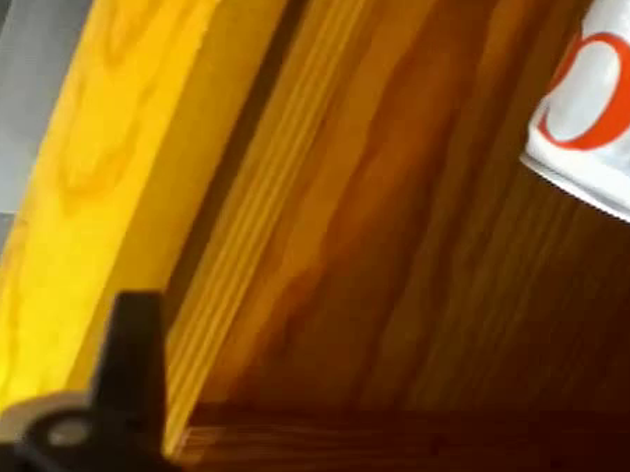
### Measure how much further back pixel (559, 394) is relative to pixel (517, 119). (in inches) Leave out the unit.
5.5

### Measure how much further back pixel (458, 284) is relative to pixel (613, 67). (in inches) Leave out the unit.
8.2

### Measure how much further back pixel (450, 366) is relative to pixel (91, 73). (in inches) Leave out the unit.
7.0

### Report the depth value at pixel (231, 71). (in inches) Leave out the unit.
12.8

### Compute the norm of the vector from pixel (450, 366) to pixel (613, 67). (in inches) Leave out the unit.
10.2

